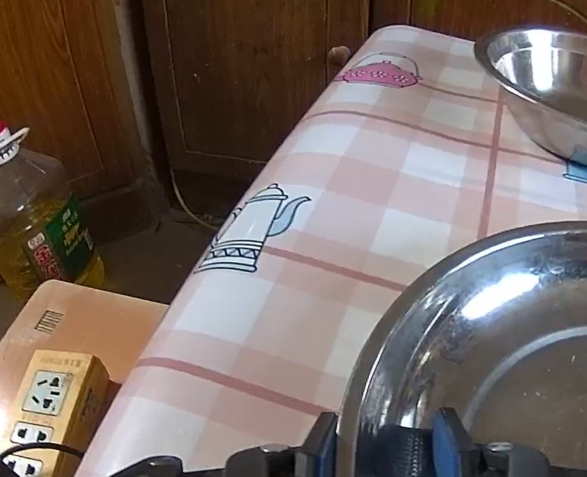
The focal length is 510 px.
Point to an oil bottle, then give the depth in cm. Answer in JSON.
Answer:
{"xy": [34, 223], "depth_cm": 71.7}

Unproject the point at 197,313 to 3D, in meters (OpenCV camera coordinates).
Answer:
(-0.040, 0.030, 0.212)

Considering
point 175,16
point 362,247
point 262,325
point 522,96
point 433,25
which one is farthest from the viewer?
point 175,16

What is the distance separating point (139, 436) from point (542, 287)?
165mm

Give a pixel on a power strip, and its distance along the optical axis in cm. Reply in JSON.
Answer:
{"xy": [54, 409], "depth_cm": 30.1}

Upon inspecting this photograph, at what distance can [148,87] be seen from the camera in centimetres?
85.9

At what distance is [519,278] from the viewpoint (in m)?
0.188

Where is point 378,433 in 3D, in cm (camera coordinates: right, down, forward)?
(2.5, 5.9, 14.7)

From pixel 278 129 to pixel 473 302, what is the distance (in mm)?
636

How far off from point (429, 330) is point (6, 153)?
717mm

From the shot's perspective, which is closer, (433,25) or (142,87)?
(433,25)

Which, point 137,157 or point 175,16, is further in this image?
point 137,157

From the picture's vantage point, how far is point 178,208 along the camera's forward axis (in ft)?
3.305

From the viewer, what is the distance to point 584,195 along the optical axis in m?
0.262

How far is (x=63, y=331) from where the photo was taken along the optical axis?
15.52 inches

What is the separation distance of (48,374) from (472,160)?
31.1cm

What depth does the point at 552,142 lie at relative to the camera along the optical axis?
0.912ft

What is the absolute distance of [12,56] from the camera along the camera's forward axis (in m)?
0.696

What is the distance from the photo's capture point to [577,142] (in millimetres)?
261
